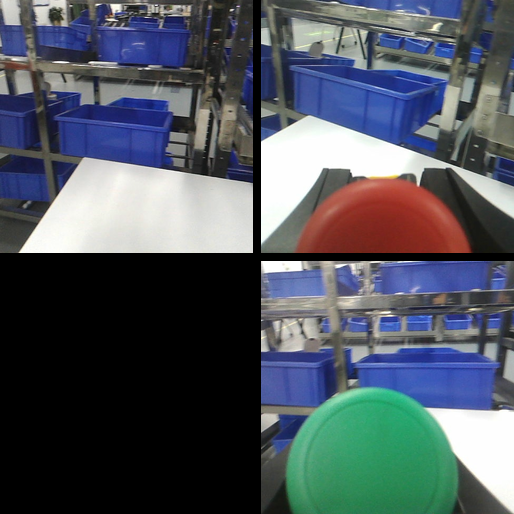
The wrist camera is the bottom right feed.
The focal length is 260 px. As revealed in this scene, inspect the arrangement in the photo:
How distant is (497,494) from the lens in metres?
0.540

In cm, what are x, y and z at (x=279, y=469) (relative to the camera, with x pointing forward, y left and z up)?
(7.7, 3.2, -2.5)

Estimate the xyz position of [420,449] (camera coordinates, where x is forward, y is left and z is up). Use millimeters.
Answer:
(68, -8, -16)

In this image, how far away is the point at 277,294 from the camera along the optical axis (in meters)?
1.231

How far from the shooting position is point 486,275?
3.635 feet

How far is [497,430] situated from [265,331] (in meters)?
1.456

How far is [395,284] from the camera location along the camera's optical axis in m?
1.161

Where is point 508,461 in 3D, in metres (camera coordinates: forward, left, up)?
(0.625, -0.273, -0.167)

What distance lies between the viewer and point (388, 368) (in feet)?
2.938

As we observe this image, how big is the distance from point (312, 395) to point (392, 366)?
0.318m

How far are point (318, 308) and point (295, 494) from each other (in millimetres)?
852

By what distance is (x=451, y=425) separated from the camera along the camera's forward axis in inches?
29.95

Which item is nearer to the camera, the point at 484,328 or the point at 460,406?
the point at 460,406

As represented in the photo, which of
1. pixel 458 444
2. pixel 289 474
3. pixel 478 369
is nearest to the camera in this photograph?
pixel 289 474

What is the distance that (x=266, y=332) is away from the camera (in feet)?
5.252

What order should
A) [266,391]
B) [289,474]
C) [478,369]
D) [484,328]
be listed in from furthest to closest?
[484,328]
[266,391]
[478,369]
[289,474]

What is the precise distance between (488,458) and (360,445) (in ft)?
2.080

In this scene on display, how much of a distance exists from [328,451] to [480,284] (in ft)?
4.040

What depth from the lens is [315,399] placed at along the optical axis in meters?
0.957

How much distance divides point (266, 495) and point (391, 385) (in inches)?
33.48

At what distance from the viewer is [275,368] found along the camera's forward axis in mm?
934

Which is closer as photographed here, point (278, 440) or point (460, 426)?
point (460, 426)

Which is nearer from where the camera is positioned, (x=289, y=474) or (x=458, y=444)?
(x=289, y=474)
